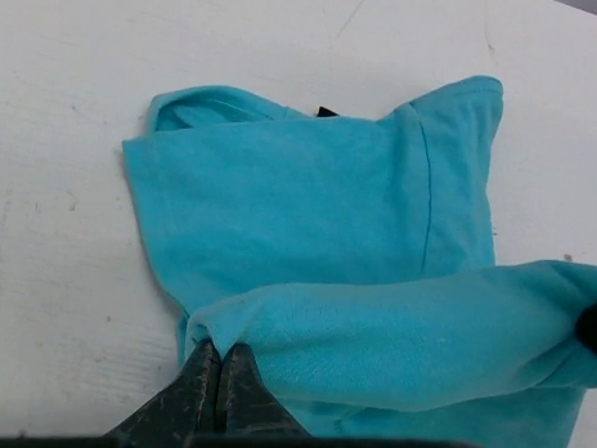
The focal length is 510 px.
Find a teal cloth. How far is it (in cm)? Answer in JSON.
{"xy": [324, 242], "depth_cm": 28.3}
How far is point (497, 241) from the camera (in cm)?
32.2
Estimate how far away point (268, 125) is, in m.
0.287
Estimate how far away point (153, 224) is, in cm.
26.8
